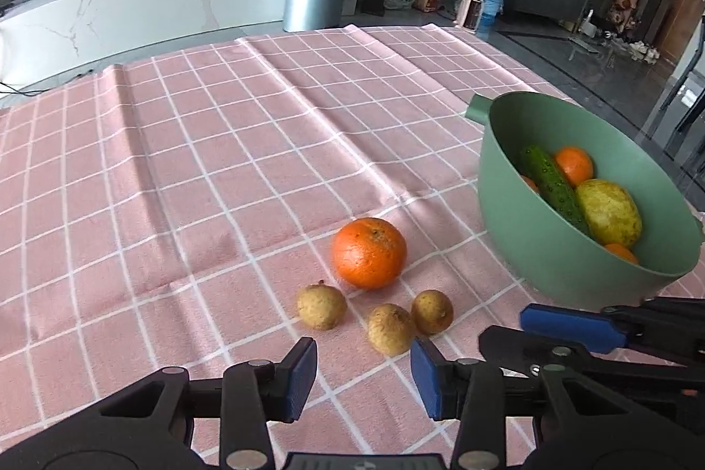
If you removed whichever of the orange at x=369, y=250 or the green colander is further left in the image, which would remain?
the green colander

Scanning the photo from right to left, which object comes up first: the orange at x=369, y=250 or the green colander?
the green colander

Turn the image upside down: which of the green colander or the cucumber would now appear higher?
the green colander

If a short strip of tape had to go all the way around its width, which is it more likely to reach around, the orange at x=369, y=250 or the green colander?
the orange

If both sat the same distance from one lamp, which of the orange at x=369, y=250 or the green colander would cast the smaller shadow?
the orange

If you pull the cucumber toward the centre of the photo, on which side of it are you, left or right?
left

